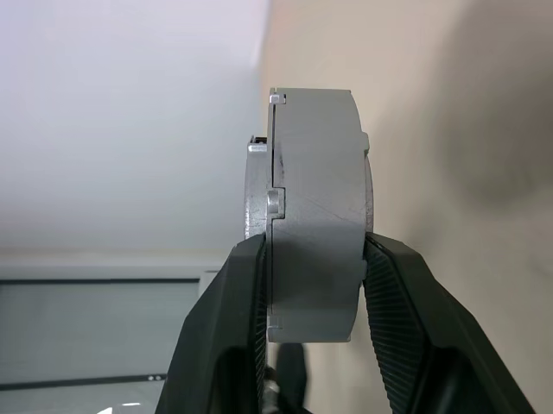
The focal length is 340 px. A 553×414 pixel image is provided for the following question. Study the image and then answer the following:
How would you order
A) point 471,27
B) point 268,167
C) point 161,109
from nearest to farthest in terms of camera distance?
point 268,167
point 471,27
point 161,109

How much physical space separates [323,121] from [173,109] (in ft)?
2.57

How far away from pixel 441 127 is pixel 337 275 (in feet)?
0.44

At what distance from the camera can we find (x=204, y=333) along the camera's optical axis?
0.06 m

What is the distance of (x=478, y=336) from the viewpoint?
62mm

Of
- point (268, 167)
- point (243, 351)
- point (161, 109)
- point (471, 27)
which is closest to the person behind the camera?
point (243, 351)

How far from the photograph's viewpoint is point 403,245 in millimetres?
83

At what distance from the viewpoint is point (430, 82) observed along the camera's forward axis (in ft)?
0.63

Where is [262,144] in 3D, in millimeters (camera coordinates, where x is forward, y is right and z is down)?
(108, -4, -20)

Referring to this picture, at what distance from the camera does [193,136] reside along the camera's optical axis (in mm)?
879

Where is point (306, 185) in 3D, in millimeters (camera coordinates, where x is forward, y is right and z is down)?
(91, 9, -6)

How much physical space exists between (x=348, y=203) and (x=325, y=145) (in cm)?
1.9

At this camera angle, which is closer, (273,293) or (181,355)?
(181,355)

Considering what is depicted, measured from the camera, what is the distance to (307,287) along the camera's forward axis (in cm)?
9.3

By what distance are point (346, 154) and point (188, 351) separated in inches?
2.51

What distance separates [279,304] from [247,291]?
0.098ft

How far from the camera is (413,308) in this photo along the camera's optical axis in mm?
66

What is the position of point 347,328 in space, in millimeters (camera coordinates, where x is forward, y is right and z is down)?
(100, 22, 35)

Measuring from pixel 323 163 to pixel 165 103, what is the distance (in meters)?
0.79

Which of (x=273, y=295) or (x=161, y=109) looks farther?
(x=161, y=109)

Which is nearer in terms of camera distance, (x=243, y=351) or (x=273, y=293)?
(x=243, y=351)

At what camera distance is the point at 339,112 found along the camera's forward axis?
0.10 metres

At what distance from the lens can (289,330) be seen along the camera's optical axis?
10.1 cm
